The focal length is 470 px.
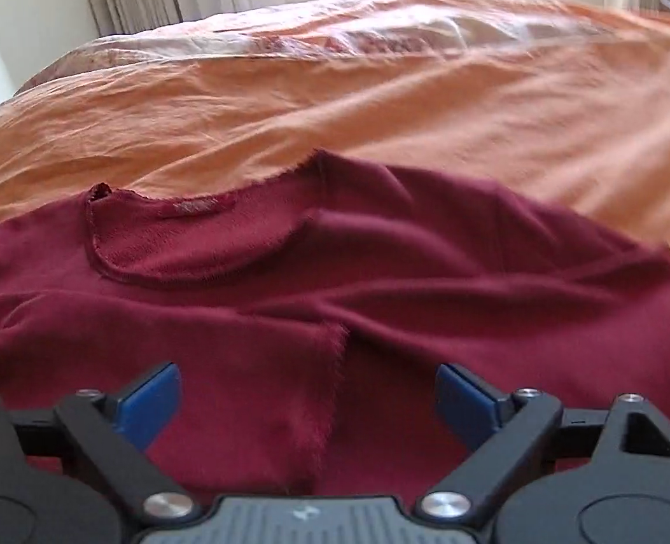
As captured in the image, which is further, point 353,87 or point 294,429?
point 353,87

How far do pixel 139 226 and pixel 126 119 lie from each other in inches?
5.62

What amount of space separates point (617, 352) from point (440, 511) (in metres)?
0.173

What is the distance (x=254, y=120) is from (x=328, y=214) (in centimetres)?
16.4

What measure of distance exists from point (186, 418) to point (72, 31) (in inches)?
104.19

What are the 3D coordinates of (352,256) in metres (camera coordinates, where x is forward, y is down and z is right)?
(0.250, -0.008, 0.009)

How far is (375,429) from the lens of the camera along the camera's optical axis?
185mm

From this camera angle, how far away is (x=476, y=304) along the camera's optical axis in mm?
213

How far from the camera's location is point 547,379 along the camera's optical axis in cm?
18.6

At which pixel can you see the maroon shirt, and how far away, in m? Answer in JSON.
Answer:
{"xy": [430, 272], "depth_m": 0.239}

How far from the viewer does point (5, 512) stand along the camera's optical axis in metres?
0.046

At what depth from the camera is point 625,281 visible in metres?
0.214

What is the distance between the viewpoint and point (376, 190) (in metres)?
0.284

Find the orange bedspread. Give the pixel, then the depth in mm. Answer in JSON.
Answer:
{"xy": [494, 99], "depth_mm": 368}

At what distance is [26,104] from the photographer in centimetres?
40.0

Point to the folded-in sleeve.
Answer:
(151,354)

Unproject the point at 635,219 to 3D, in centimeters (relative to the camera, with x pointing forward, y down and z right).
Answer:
(25.2, -3.1, 18.9)

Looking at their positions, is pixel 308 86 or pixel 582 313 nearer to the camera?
pixel 582 313

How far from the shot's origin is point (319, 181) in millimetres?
302

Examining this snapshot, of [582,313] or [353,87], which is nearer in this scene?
[582,313]
